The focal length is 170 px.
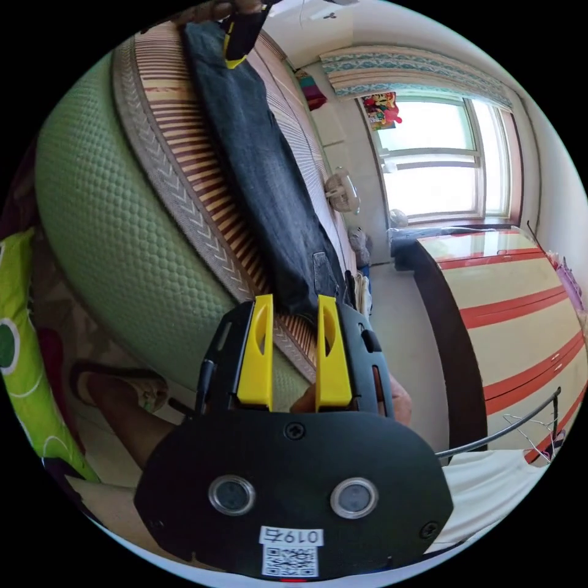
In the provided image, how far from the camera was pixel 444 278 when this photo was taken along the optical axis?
122.2cm

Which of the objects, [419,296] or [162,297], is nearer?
[162,297]

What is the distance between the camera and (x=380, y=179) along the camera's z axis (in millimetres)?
1835

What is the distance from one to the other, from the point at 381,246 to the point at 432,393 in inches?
86.43

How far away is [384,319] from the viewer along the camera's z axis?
81.41 inches

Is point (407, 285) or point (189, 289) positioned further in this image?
point (407, 285)

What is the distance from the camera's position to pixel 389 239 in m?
2.115

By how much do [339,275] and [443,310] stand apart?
142.0 cm

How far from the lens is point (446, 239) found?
164.6 centimetres

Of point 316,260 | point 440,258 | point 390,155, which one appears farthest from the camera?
point 390,155

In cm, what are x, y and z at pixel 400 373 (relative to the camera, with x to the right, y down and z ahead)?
(110.2, 80.8, 152.7)

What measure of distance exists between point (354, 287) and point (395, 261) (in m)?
1.734

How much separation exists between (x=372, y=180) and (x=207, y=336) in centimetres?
258.9

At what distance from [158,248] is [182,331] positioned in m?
0.107

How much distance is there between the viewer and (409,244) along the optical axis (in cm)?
195.1

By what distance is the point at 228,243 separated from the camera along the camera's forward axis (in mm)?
217

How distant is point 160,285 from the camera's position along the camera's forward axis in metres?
0.157

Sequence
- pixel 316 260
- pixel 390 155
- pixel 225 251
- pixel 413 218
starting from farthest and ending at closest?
pixel 413 218, pixel 390 155, pixel 316 260, pixel 225 251

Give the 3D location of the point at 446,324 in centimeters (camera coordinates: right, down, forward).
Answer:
(141.4, 26.1, 123.6)

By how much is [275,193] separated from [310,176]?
0.497 meters

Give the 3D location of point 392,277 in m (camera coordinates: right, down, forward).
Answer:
(1.524, -0.317, 2.460)

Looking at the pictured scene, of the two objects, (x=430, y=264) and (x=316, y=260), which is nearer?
(x=316, y=260)

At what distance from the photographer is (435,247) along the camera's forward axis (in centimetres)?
157.9
